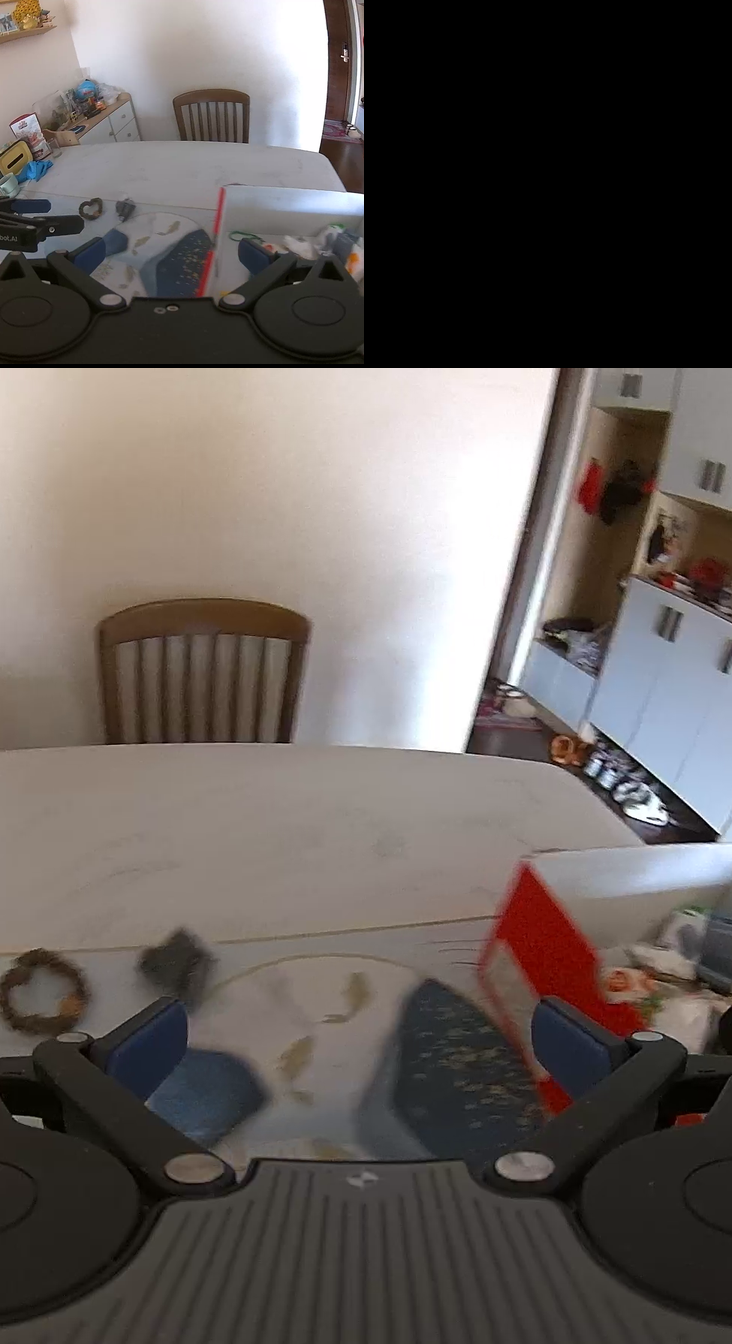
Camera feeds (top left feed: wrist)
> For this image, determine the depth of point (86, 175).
622 mm
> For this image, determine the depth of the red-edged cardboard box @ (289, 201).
304 mm
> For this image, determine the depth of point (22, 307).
38 mm
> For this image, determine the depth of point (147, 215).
447 mm
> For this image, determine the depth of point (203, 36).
973 mm
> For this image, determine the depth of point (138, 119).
1421 mm
